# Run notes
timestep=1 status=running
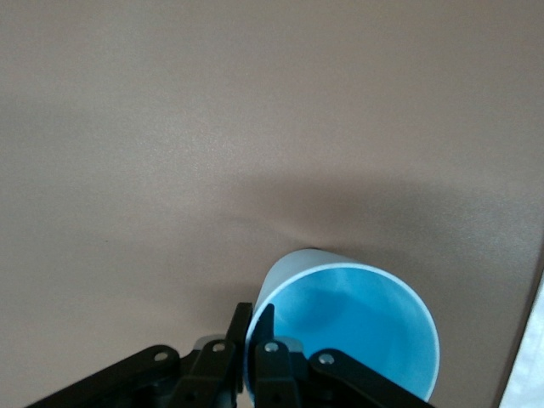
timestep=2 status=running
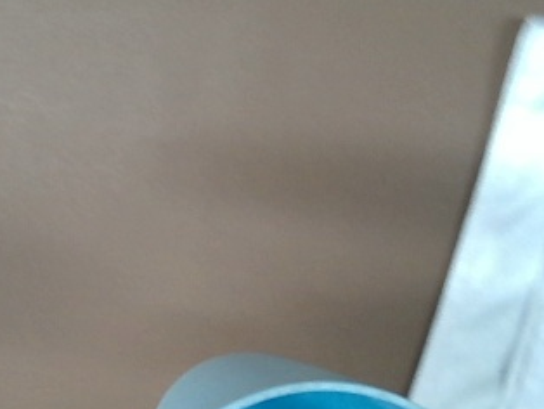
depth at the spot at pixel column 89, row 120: 33cm
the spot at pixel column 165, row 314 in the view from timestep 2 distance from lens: 35cm
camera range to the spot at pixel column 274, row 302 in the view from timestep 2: 35cm
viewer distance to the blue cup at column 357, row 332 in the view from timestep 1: 20cm
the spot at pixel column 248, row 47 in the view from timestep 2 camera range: 34cm
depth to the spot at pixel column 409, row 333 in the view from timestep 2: 36cm
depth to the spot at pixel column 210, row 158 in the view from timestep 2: 34cm
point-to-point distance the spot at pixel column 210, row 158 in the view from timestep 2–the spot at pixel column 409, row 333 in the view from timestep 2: 14cm
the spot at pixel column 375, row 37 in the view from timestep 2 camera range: 34cm
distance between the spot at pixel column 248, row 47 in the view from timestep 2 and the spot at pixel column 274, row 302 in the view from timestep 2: 13cm
